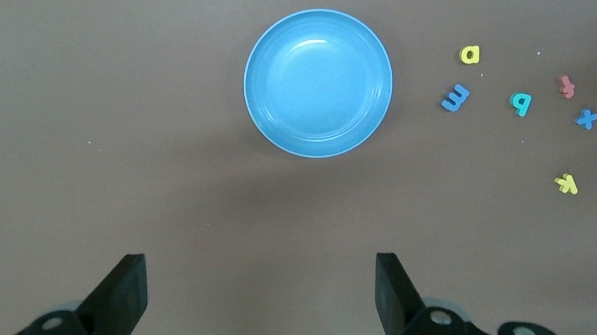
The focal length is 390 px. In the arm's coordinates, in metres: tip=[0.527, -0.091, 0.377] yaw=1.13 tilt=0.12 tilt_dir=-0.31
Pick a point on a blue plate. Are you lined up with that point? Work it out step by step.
Blue plate: pixel (318, 75)
Going straight down, the gripper lands at: (274, 102)
Error right in the image: about 0.060 m
Error up in the image: about 0.036 m
Image right, in the arm's axes = (cos(yaw), sin(yaw)) = (cos(1.13), sin(1.13)) = (0.427, 0.904)
Image up, in the arm's axes = (-sin(yaw), cos(yaw)) = (-0.904, 0.427)
Move = error right * image right + error up * image up = 0.060 * (0.427, 0.904) + 0.036 * (-0.904, 0.427) = (-0.007, 0.070) m
Goal = tip + move = (0.527, -0.091) + (-0.007, 0.070) = (0.520, -0.021) m
Distance to move = sqrt((-0.007)^2 + 0.070^2) = 0.070 m
Lined up (within 0.02 m)? 0.070 >= 0.02, so no
